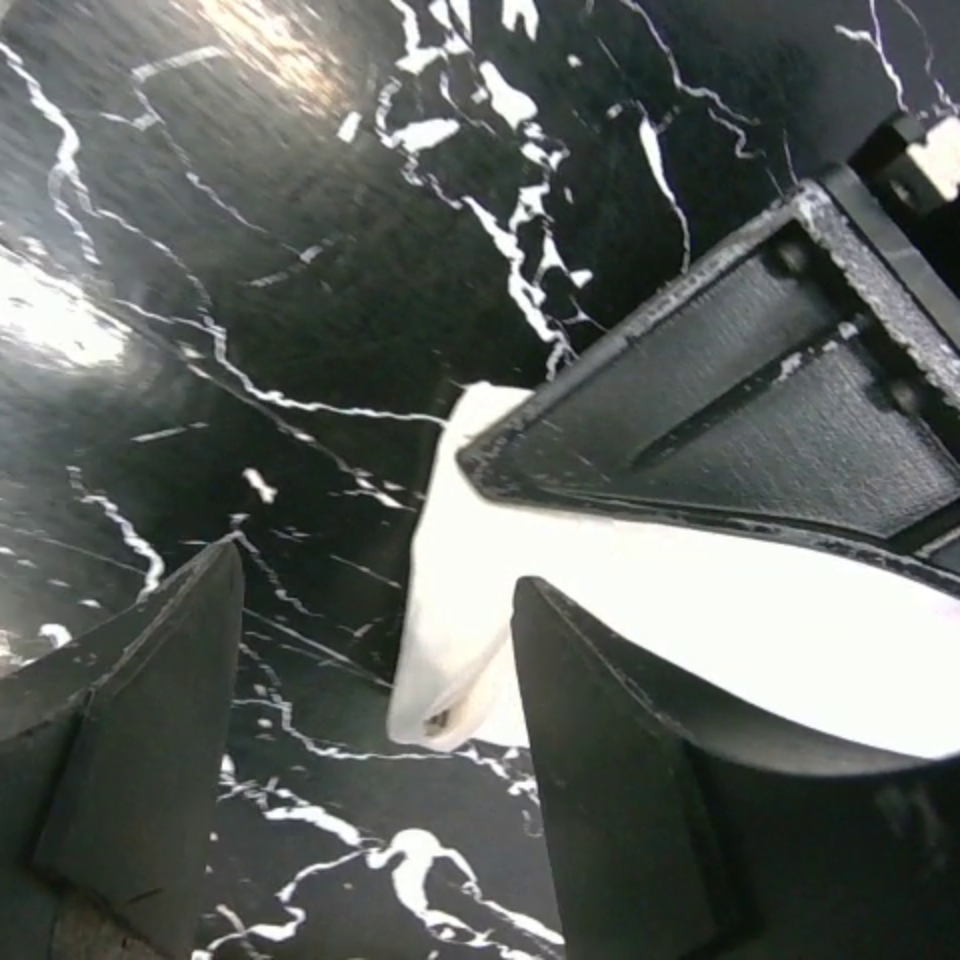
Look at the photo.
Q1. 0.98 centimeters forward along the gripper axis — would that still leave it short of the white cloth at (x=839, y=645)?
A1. yep

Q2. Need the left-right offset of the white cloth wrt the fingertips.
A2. Estimate: 12.9 centimeters right.

